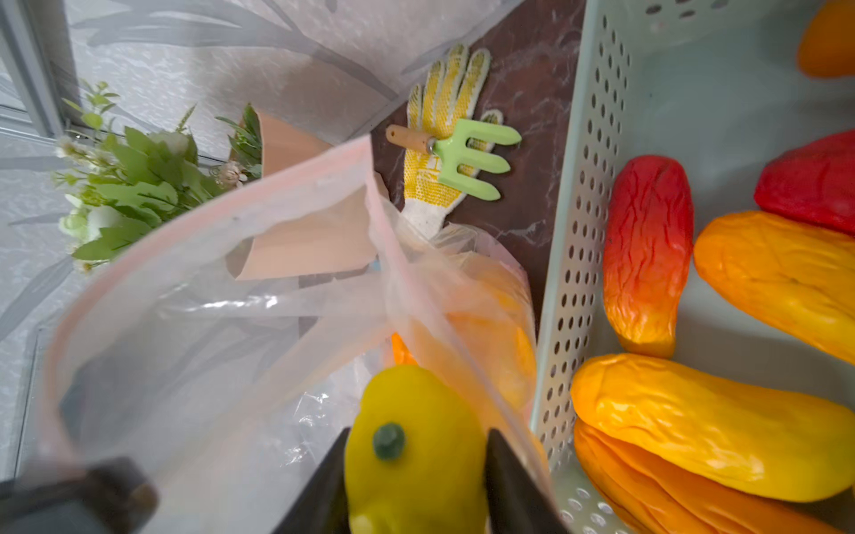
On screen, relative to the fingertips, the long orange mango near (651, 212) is higher.
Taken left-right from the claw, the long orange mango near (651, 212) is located 141 mm right.
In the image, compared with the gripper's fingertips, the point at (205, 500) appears lower.
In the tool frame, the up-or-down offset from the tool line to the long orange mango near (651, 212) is 35 mm up.
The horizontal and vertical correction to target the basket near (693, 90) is 184 mm right and 98 mm up.
